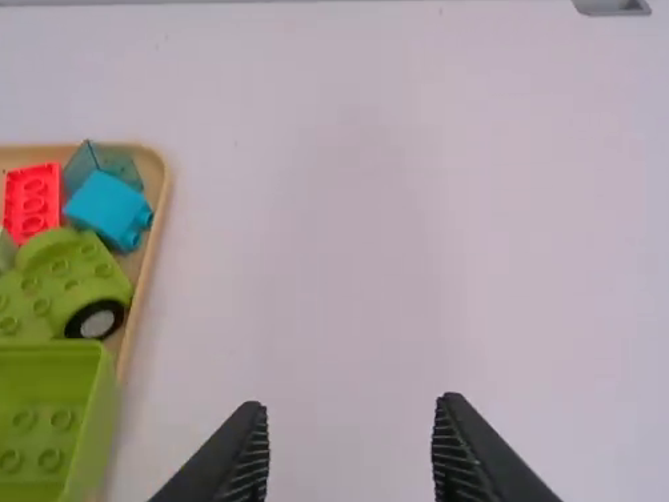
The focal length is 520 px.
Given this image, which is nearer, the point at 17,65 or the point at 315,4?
the point at 17,65

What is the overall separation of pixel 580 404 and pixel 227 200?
228 millimetres

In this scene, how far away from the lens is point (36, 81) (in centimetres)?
40.1

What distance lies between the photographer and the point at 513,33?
1.417 ft

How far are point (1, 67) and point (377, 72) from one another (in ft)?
0.976

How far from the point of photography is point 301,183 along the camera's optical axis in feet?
1.096

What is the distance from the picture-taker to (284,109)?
1.236ft

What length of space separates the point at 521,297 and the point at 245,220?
6.54 inches

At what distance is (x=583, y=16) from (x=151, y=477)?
0.481 m

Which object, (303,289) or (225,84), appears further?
(225,84)

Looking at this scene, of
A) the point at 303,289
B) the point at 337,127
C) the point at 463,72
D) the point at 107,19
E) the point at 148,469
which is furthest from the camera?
the point at 107,19

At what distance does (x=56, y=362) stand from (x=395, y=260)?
176mm

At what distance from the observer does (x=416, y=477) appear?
0.232 meters

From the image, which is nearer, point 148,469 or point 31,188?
point 148,469

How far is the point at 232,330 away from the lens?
27.5 centimetres

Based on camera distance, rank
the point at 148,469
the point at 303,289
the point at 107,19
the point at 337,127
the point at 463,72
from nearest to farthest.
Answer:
the point at 148,469
the point at 303,289
the point at 337,127
the point at 463,72
the point at 107,19

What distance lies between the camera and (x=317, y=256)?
301 mm

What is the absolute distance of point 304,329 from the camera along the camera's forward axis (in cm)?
27.5

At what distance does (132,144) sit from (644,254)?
0.322 metres

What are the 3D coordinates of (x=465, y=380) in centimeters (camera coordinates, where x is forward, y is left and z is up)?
(25.7, -6.5, -6.4)

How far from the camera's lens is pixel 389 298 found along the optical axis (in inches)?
11.18

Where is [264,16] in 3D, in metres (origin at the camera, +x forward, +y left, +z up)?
(0.451, 0.061, 0.206)

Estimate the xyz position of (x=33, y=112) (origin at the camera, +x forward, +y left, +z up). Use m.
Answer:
(0.380, 0.219, 0.101)
